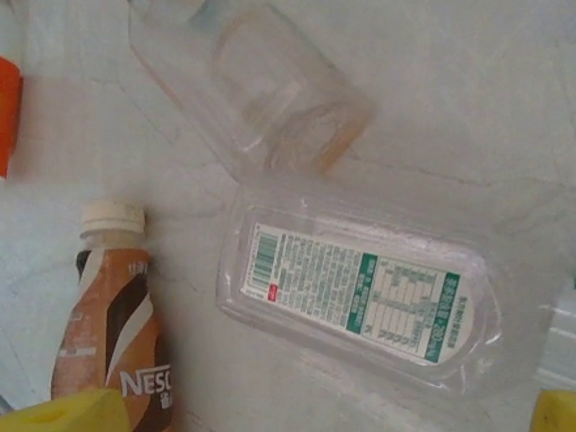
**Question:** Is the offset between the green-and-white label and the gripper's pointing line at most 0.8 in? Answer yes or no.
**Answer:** No.

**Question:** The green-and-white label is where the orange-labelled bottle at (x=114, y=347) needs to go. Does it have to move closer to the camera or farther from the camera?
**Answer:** Closer.

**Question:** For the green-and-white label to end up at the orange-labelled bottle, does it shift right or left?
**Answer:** Left.

